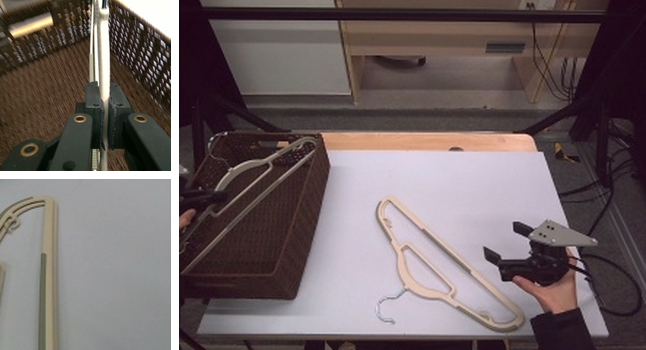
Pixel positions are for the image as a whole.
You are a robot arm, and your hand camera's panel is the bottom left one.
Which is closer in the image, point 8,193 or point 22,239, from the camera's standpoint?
point 22,239

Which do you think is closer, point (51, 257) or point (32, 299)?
point (32, 299)

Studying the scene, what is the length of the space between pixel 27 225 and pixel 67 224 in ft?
0.173

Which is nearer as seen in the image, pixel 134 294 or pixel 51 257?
pixel 134 294

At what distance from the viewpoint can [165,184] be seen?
1.386ft

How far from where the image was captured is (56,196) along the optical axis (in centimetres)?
40.5

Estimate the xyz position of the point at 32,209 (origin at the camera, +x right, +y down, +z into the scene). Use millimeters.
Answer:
(-76, -79, 382)

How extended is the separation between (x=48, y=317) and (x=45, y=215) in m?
0.163

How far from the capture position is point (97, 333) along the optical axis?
0.780 feet

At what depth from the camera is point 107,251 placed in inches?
12.38

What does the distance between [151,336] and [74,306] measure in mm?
75

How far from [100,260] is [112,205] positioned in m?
0.113

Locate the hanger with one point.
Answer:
(45,297)

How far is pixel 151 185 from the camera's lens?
1.383 ft

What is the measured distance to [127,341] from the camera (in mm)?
232

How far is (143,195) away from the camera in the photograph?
15.75 inches

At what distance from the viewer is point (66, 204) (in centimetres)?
38.9

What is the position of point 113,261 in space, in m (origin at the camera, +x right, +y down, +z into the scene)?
(0.031, -0.004, 0.302)
